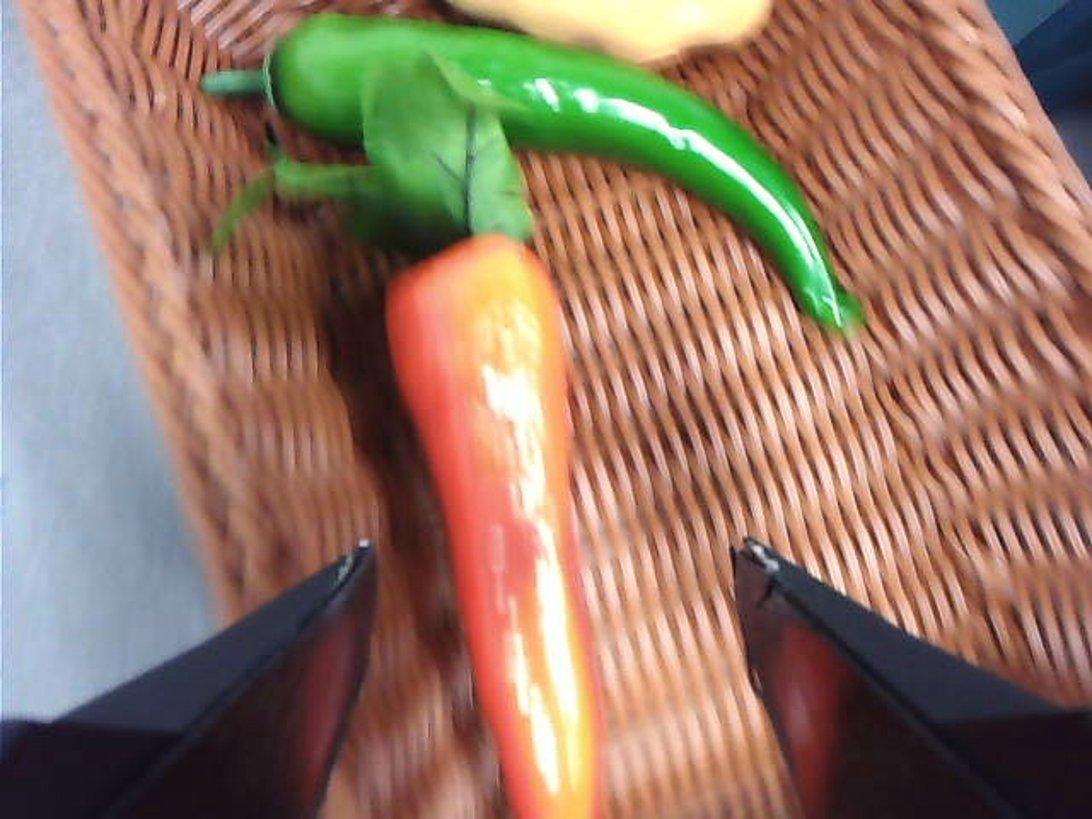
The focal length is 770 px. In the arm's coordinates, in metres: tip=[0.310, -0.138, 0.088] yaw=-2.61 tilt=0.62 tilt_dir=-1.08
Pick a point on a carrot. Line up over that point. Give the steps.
Carrot: at (495, 495)
Where the gripper would land: (553, 579)
Error right in the image ≈ -0.013 m
Error up in the image ≈ 0.018 m
Image right, in the arm's axes = (cos(yaw), sin(yaw)) = (cos(-2.61), sin(-2.61)) = (-0.862, -0.507)
Image up, in the arm's axes = (-sin(yaw), cos(yaw)) = (0.507, -0.862)
Move = error right × image right + error up × image up = -0.013 × (-0.862, -0.507) + 0.018 × (0.507, -0.862) = (0.020, -0.009) m
Target = tip + move = (0.310, -0.138) + (0.020, -0.009) = (0.330, -0.147) m
Length of the move = √(0.020² + (-0.009)²) = 0.022 m
Already lined up (within 0.02 m)? 0.022 ≥ 0.02, so no
